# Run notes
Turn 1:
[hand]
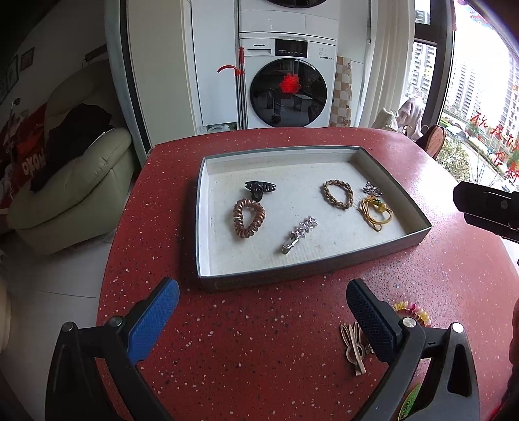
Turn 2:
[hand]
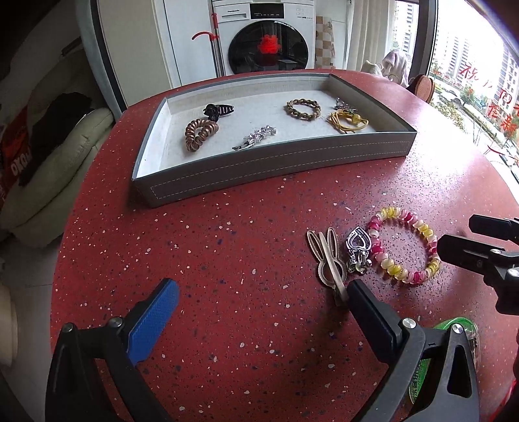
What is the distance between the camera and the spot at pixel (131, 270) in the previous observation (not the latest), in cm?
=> 20.6
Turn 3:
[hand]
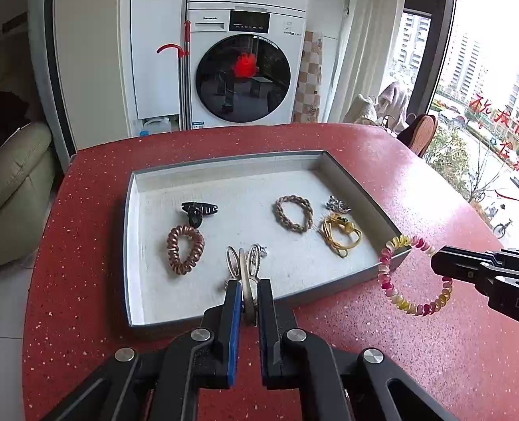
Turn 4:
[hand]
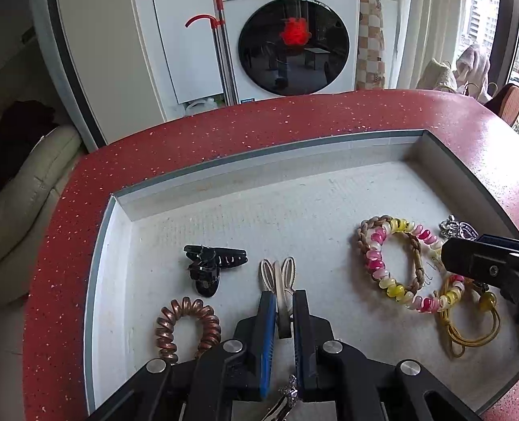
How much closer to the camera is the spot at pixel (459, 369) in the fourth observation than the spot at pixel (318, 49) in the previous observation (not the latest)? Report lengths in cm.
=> 108.4
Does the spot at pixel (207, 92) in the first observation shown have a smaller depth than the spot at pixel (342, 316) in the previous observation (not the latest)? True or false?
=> False
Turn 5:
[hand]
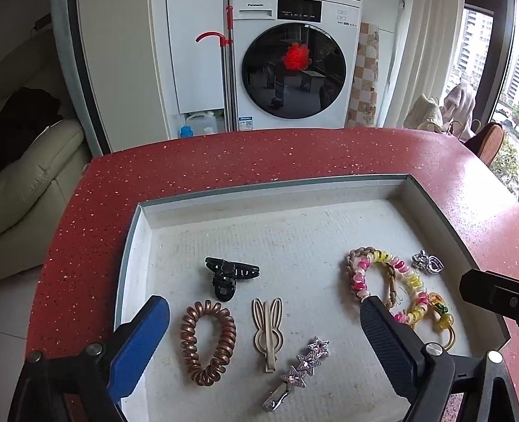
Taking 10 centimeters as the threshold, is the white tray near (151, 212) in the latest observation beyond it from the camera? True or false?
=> True
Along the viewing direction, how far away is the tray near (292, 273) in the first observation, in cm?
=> 18.4
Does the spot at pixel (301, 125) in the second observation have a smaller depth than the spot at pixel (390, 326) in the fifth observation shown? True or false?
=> False
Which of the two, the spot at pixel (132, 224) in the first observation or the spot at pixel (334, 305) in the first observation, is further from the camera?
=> spot at pixel (132, 224) in the first observation
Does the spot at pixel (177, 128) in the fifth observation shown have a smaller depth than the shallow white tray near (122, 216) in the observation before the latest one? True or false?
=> False
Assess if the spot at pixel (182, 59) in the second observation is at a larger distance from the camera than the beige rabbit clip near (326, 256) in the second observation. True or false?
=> True
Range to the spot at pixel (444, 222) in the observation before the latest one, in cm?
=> 15.2
